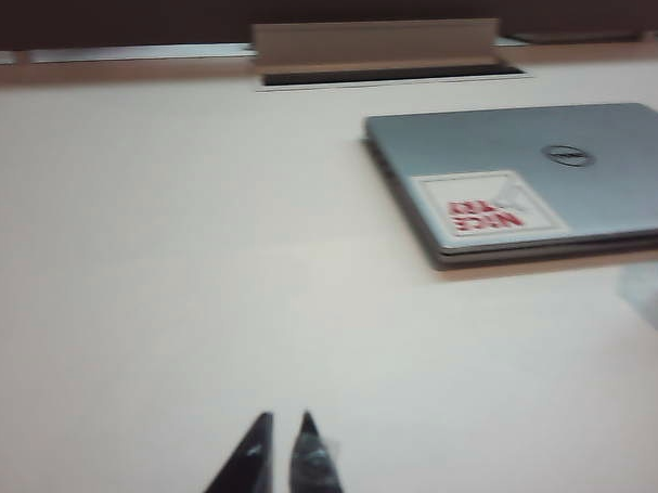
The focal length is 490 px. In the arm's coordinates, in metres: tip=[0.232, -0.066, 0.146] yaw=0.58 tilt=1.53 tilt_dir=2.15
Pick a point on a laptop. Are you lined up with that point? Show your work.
Laptop: at (504, 184)
Where the gripper would land, going straight down: below the picture
Gap right in the picture ≈ 0.145 m
Gap up in the picture ≈ 0.301 m
Picture right, in the arm's axes = (cos(yaw), sin(yaw)) = (cos(0.58), sin(0.58)) = (0.836, 0.548)
Picture up, in the arm's axes = (-sin(yaw), cos(yaw)) = (-0.548, 0.836)
Move = gap right · picture right + gap up · picture up = 0.145 · (0.836, 0.548) + 0.301 · (-0.548, 0.836) = (-0.044, 0.331) m
Goal = tip + move = (0.232, -0.066) + (-0.044, 0.331) = (0.188, 0.265) m
Distance to move = √((-0.044)² + 0.331²) = 0.334 m
Lined up (within 0.02 m)? 0.334 ≥ 0.02, so no
